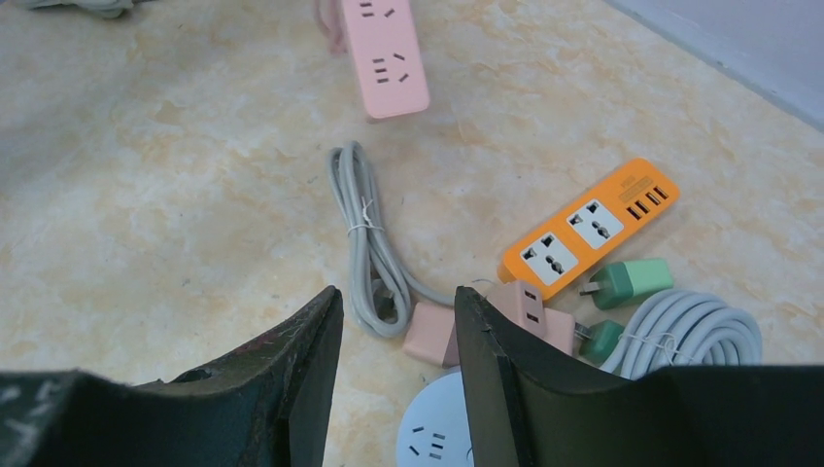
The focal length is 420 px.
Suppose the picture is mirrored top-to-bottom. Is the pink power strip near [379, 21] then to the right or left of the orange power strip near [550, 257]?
left
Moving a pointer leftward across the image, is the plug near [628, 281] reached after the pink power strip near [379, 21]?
no
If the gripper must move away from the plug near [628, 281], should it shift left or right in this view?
left
